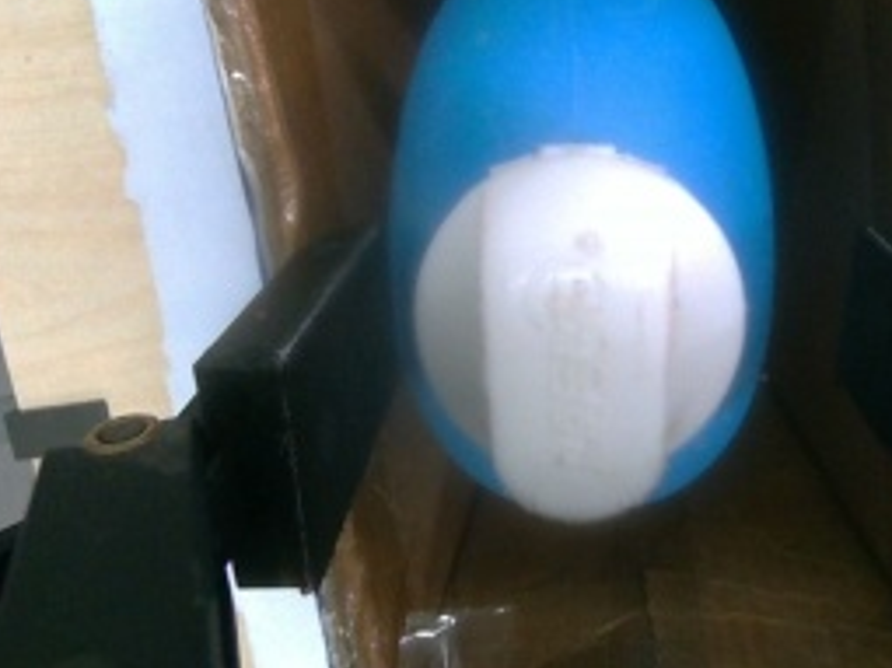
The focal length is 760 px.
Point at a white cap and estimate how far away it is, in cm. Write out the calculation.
Position in the image: (578, 320)
Edges: (459, 204), (692, 437)
Size in the image = sqrt((692 - 459)^2 + (437 - 204)^2) = 330 px
True size ≈ 3.1 cm
Distance = focal length * true size / size in the image = 760 * 3.1 / 330 = 7.1 cm
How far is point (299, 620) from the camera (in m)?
0.296
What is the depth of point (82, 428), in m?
0.307
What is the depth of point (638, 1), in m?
0.099
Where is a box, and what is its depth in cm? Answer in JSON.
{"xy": [788, 571], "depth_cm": 14.7}
